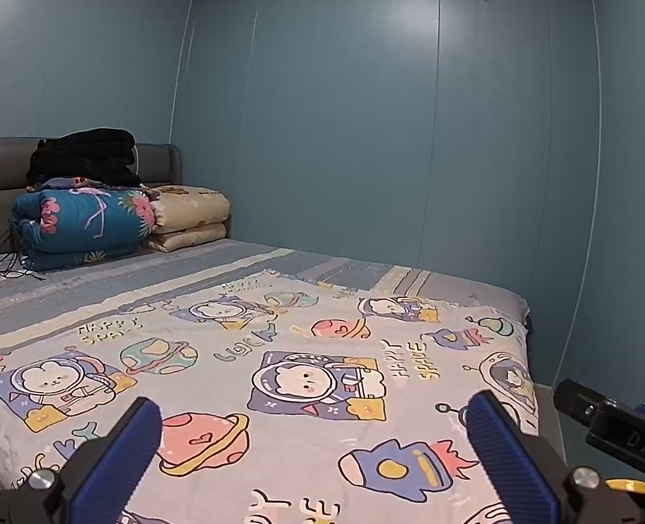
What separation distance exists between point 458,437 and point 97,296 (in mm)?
1125

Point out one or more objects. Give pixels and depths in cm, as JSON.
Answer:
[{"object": "blue quilt", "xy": [84, 224], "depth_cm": 135.4}]

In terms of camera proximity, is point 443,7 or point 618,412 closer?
point 618,412

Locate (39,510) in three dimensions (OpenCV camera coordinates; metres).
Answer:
(-0.063, 0.054, 0.053)

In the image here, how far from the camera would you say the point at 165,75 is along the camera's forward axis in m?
2.392

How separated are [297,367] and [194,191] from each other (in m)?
1.696

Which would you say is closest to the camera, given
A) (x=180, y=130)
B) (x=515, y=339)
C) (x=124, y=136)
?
(x=515, y=339)

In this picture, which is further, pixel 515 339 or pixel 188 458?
pixel 515 339

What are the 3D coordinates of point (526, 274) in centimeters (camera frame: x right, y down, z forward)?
(100.6, 4.3, 168.7)

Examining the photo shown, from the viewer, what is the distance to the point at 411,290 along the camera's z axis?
1.496 meters

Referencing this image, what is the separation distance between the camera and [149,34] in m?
2.149

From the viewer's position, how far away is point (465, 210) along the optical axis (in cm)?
178.8

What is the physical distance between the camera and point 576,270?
1566 millimetres

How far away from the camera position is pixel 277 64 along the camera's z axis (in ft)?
6.988

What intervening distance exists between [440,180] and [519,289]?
671mm

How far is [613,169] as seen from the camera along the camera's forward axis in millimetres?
1233

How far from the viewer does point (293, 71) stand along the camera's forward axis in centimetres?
209.3

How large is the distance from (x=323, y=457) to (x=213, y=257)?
1425 millimetres
